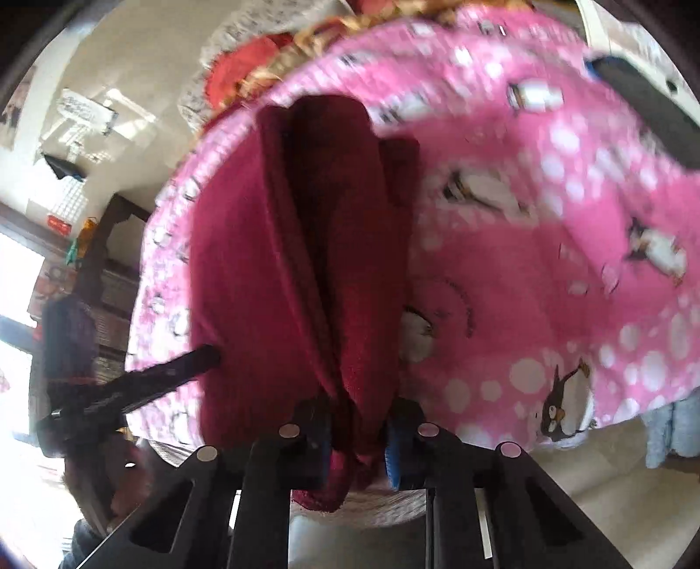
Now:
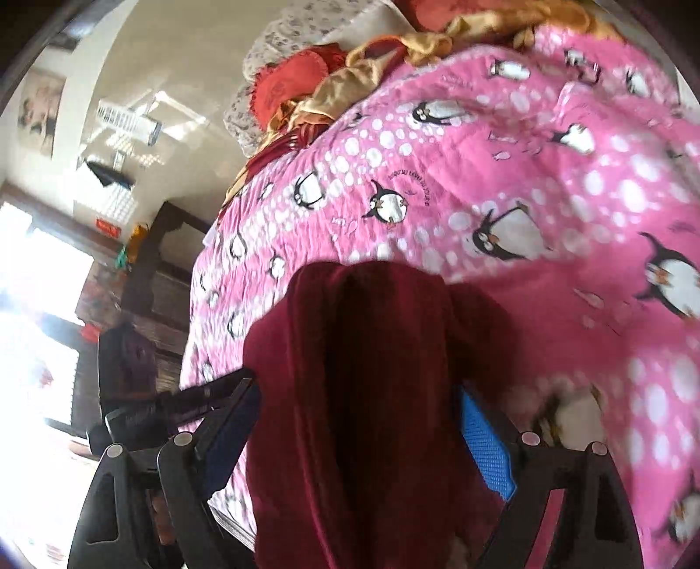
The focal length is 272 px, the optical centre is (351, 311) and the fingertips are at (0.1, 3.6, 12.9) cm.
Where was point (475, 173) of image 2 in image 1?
[385, 86]
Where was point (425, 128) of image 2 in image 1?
[351, 69]
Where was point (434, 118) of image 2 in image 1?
[358, 62]
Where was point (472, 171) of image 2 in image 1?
[383, 85]
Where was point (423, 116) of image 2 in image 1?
[350, 62]
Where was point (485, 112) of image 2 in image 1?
[396, 55]
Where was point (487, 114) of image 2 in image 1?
[397, 56]
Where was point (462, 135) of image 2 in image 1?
[377, 67]
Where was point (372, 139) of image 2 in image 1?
[311, 81]
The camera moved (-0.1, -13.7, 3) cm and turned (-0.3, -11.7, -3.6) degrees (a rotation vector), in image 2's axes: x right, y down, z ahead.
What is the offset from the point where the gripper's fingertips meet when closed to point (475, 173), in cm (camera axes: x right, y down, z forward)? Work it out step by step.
Same point in image 1: (385, 86)
Lens distortion: too large to triangulate
Depth ≈ 17.4 cm
Right of the camera ≈ 9.6 cm
Down from the camera ≈ -10.6 cm
From the fingertips = (right, down, depth) - fingertips = (9.6, -10.6, 17.4) - (0.1, 3.6, 12.9) = (9.5, -14.2, 4.5) cm
Would closing now pinch that exact spot? no
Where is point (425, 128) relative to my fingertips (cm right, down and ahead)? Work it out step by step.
Same point in image 1: (351, 69)
Lens distortion: too large to triangulate
Depth ≈ 19.9 cm
Right of the camera ≈ 6.7 cm
Down from the camera ≈ -16.6 cm
From the fingertips = (right, down, depth) - fingertips = (6.7, -16.6, 19.9) - (0.1, 3.6, 12.9) = (6.6, -20.2, 7.0) cm
Would closing now pinch that exact spot? no
